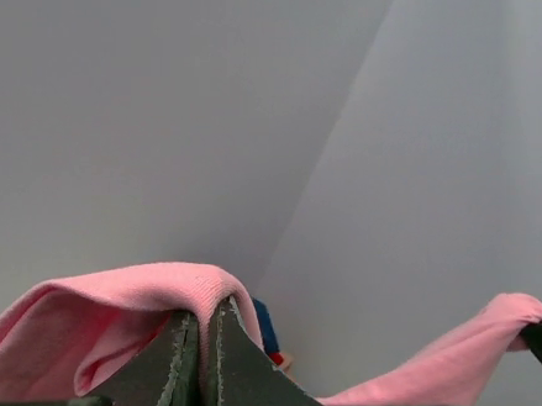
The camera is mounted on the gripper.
What's the front-to-back distance from the surface at x=72, y=365 to the surface at x=274, y=290, relative to the camera?
105.1 centimetres
What's nearer the camera in this picture, the surface at x=347, y=199 or the surface at x=3, y=24?
The surface at x=3, y=24
Estimate the camera's range to the surface at x=464, y=312.
87.8 centimetres
What's the distance to the surface at x=374, y=22 from the camera position?
101.4 centimetres
